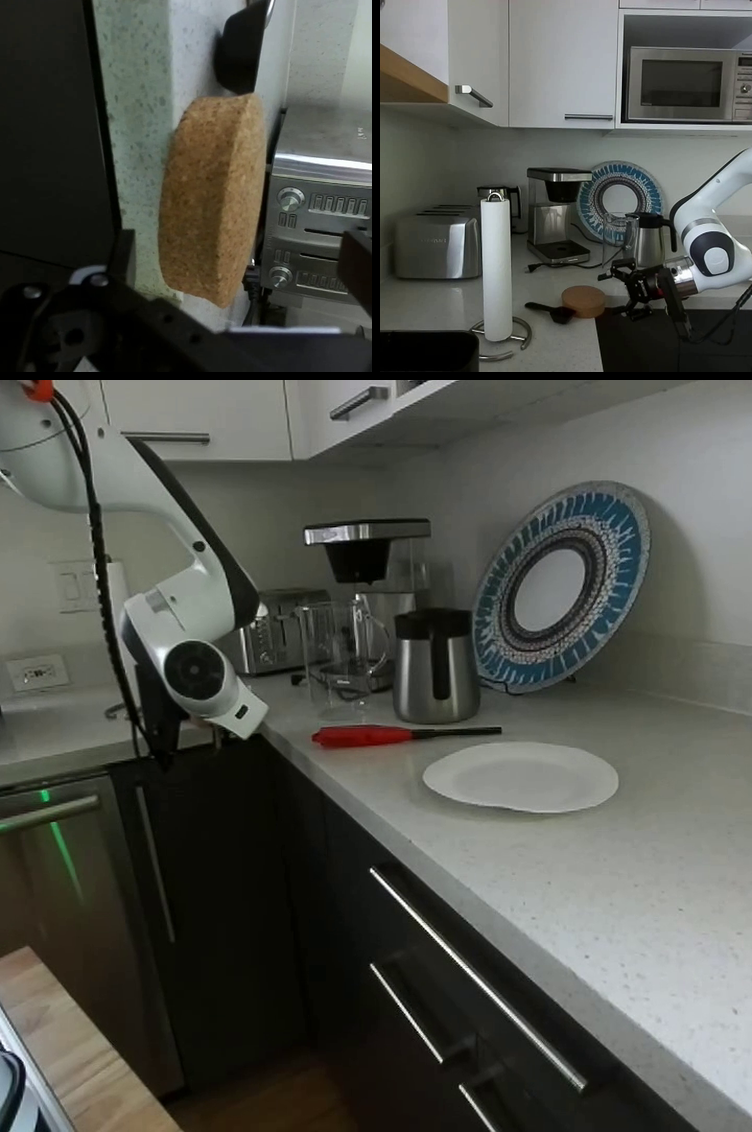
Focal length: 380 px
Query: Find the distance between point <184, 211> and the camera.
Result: About 0.162 metres.
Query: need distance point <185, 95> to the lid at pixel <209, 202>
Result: Roughly 0.054 metres in a straight line.
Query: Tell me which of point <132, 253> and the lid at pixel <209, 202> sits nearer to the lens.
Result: The closer one is point <132, 253>.
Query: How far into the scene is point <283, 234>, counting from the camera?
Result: Approximately 0.578 metres.
